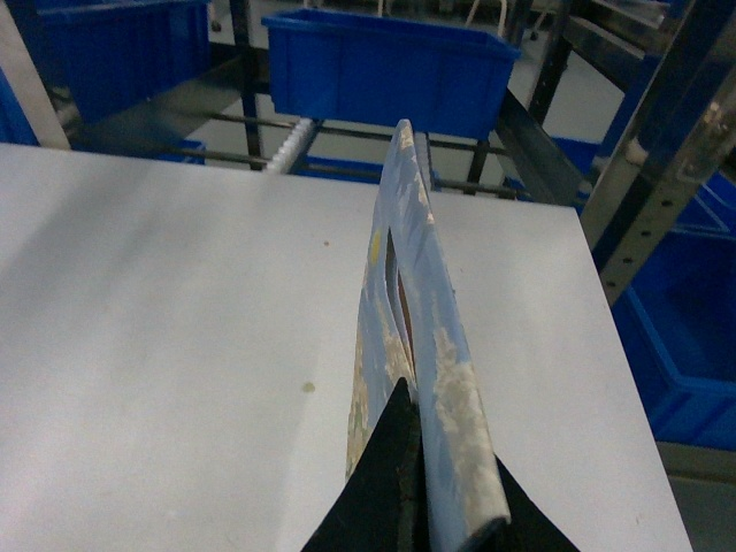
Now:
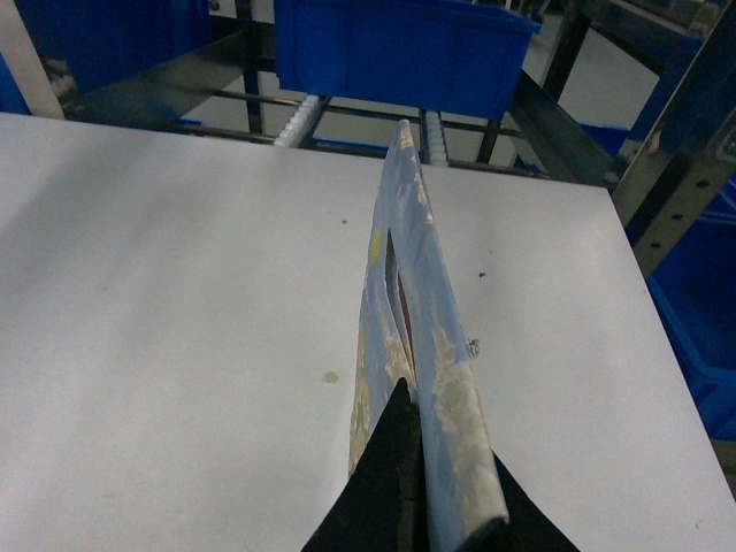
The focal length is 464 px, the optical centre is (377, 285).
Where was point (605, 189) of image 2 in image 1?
[573, 208]
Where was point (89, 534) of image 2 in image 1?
[88, 528]
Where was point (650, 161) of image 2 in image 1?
[617, 178]
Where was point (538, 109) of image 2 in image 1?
[521, 128]
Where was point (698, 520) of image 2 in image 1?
[640, 515]
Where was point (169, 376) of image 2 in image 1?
[162, 387]
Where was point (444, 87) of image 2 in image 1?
[431, 110]
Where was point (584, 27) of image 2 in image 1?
[566, 50]
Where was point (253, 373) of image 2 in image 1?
[239, 384]
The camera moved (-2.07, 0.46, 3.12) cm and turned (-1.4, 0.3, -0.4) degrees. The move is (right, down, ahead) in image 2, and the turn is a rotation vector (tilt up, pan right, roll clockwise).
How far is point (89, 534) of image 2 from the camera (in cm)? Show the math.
In image 1: (88, 528)
Lens distortion: small
With the camera's turn undone = (88, 528) rotated by (1.4, -0.3, 0.4) degrees = (87, 512)
Disparity in y = 512 - 534 = -22 px
Pixels from centre = 512 - 285 = 227 px
Depth = (focal length × move down - pixels from centre × move ahead) / disparity = (464 × 0.46 - 227 × 3.12) / (-22) = (213.44 - 708.24) / (-22) = -494.8 / (-22) = 22.5 cm
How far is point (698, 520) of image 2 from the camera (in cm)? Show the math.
In image 1: (640, 515)
Lens distortion: small
With the camera's turn undone = (640, 515) rotated by (1.4, -0.3, 0.4) degrees = (632, 502)
Disparity in x = 632 - 698 = -66 px
Pixels from centre = 632 - 377 = 255 px
Depth = (focal length × move right - pixels from centre × move ahead) / disparity = (464 × (-2.07) - 255 × 3.12) / (-66) = (-960.48 - 795.6) / (-66) = -1756.08 / (-66) = 26.6 cm
